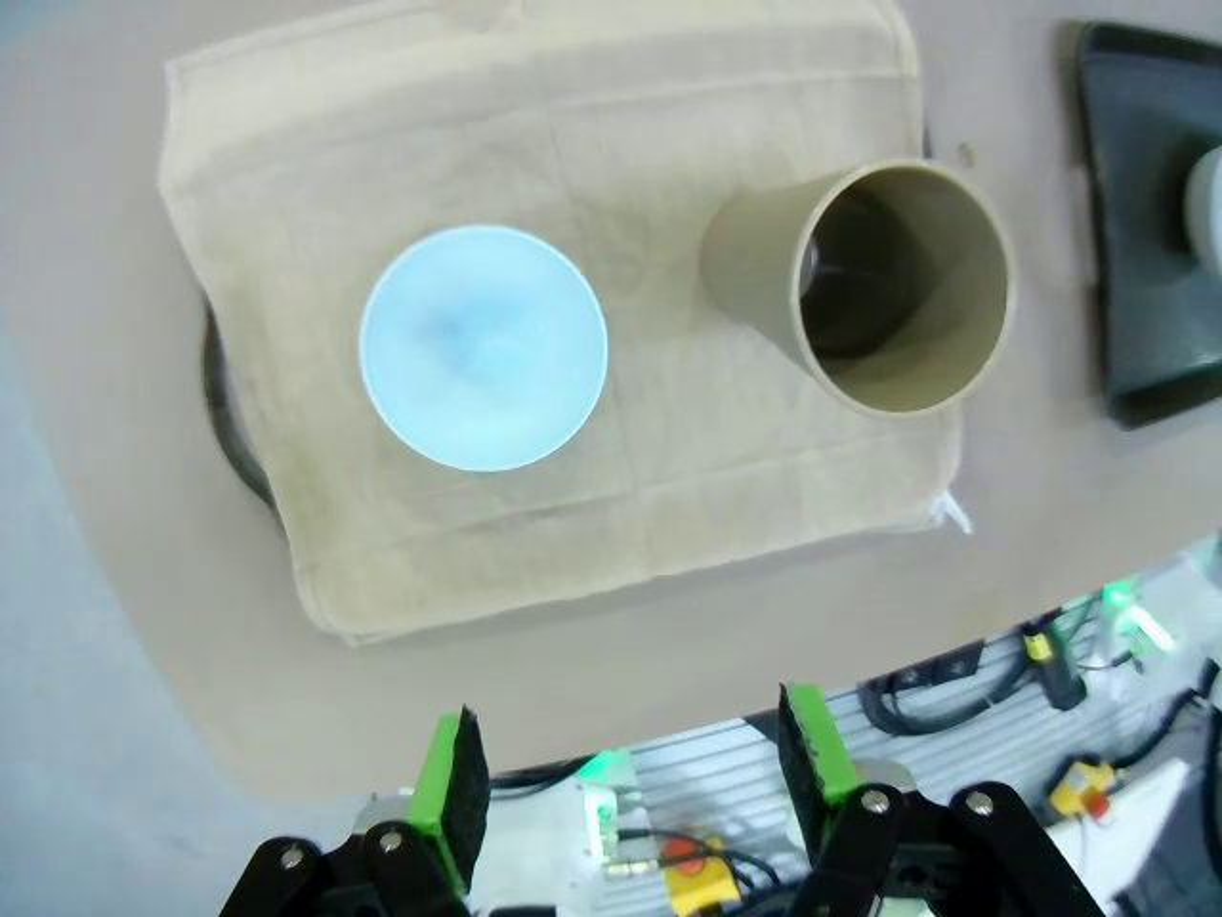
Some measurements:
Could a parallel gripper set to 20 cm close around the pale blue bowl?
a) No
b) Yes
b
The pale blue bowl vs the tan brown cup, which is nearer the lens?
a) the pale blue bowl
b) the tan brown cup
b
